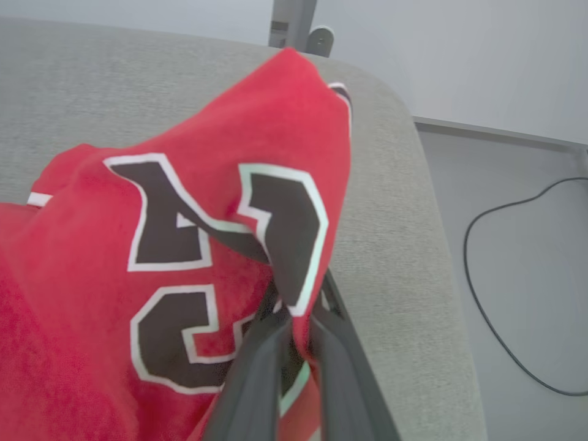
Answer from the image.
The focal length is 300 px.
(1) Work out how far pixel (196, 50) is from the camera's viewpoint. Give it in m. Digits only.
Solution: 0.306
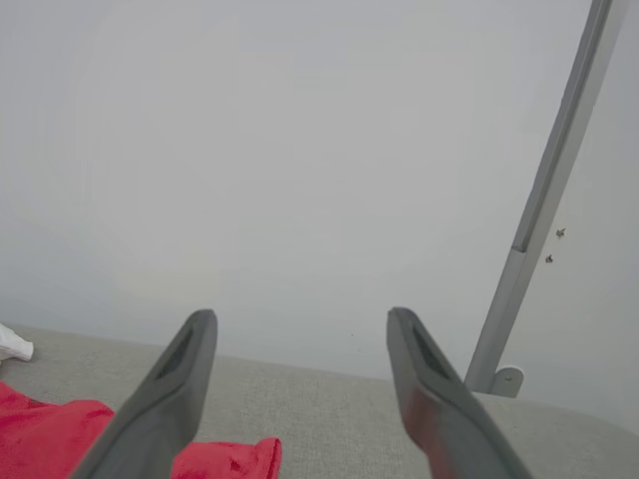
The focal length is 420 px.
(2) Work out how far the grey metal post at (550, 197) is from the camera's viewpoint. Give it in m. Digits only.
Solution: 0.539
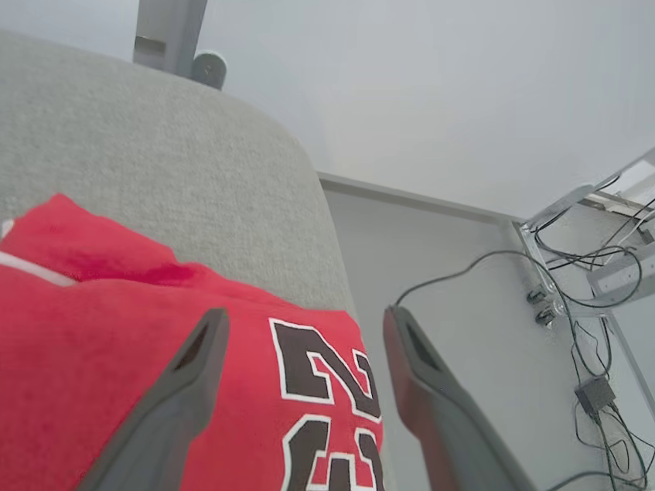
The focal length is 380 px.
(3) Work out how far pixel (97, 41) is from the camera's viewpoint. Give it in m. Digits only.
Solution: 0.423
